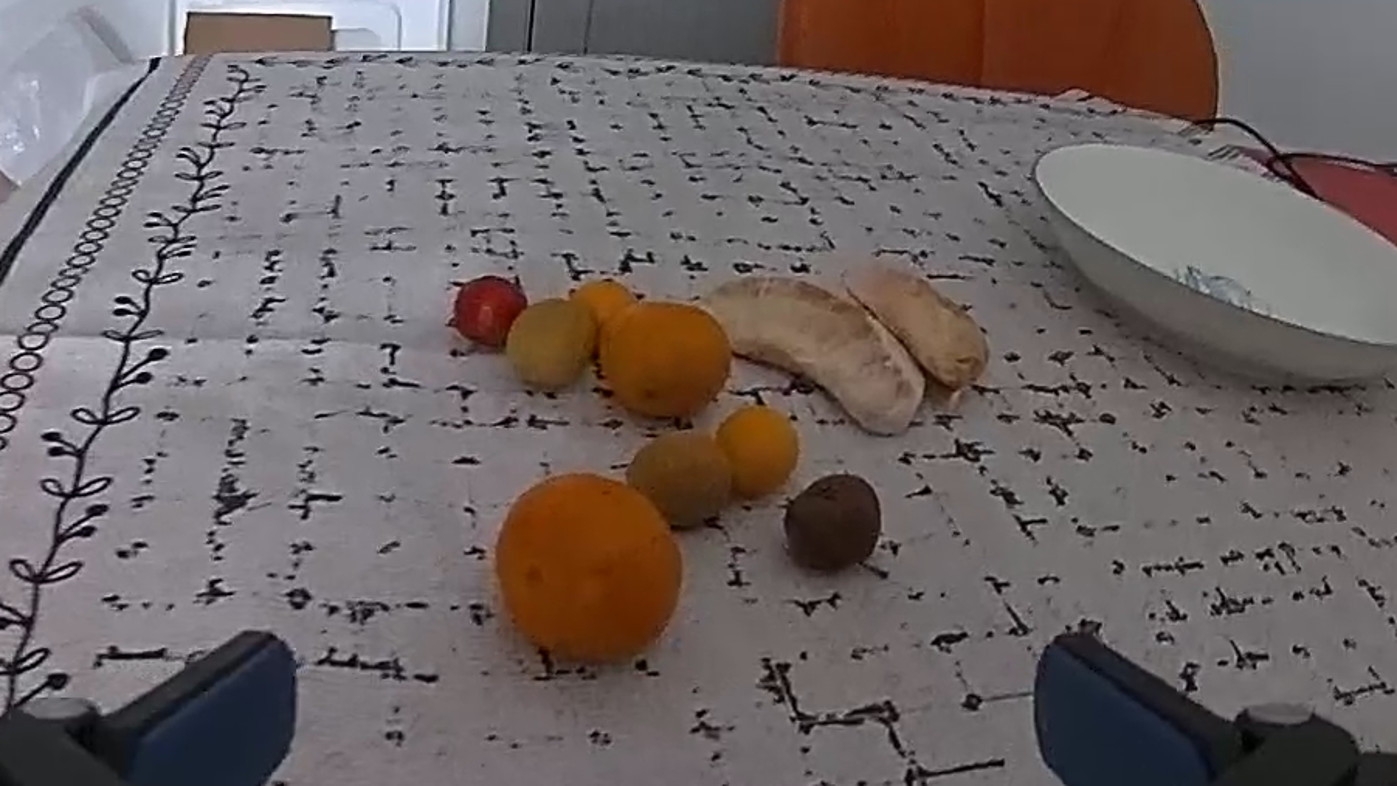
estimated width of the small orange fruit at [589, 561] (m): 0.040
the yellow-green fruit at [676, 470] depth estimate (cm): 30.0
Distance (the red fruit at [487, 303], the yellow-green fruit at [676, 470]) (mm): 100
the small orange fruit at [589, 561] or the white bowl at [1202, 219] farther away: white bowl
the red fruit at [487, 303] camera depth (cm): 36.4
